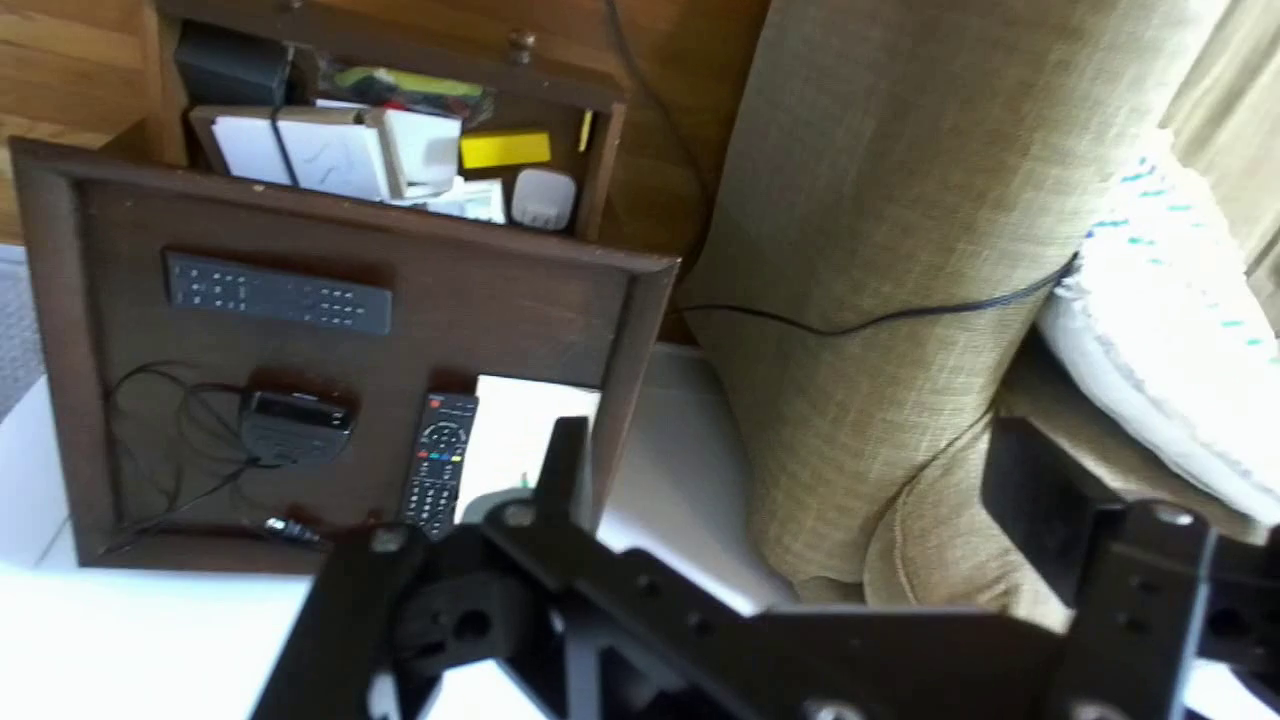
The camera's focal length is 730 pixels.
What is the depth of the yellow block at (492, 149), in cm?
68.1
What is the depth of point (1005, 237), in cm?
70.0
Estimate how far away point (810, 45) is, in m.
1.018
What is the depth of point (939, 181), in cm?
71.9
